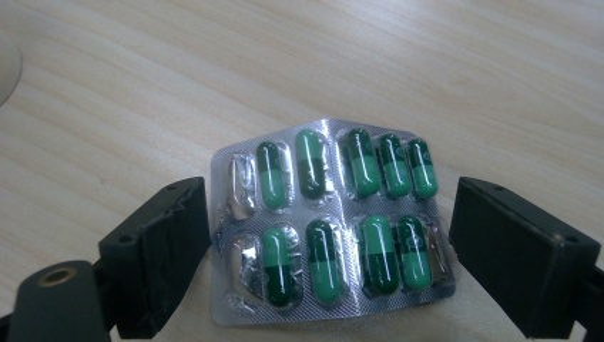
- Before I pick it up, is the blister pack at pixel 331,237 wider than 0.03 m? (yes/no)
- Yes.
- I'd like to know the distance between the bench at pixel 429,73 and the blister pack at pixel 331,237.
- The bench at pixel 429,73 and the blister pack at pixel 331,237 are 8.7 cm apart.
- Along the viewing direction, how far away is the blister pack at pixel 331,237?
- From the lens, the blister pack at pixel 331,237 is about 8.6 cm away.
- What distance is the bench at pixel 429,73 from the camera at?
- The camera is separated from the bench at pixel 429,73 by 12.9 cm.
